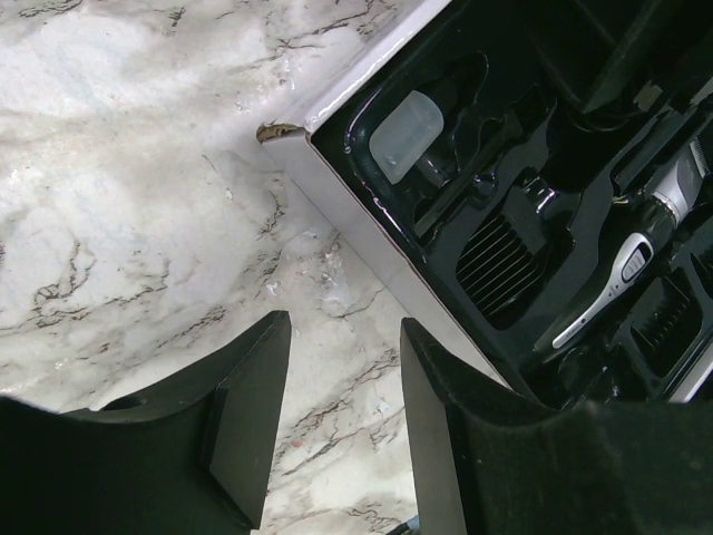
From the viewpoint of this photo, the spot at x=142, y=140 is 16.5 cm away.
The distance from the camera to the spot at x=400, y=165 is 15.3 cm.
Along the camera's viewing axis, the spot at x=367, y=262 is 21.4 cm out.
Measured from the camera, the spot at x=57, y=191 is 15.7 cm away.
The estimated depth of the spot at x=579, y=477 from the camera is 3.6 cm.
